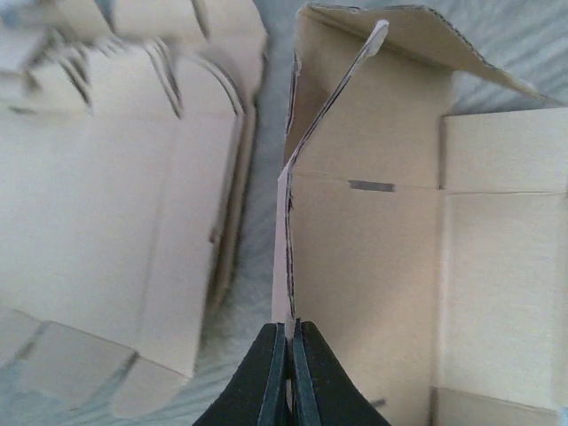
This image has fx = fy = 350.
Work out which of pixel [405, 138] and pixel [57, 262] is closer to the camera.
pixel [405, 138]
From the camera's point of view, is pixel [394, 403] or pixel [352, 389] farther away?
pixel [394, 403]
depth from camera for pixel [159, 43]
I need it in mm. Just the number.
243
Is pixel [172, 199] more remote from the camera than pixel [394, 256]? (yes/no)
yes
